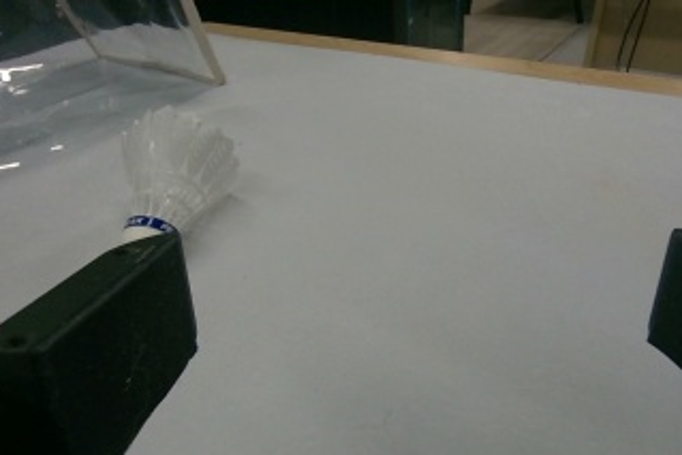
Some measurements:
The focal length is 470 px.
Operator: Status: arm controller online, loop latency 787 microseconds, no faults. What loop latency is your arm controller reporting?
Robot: 787 microseconds
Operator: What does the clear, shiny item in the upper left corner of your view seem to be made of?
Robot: Transparent plastic
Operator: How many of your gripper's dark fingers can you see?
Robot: I can see two of them.
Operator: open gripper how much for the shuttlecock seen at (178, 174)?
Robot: 5.7 cm
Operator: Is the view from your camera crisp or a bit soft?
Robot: A bit soft and grainy
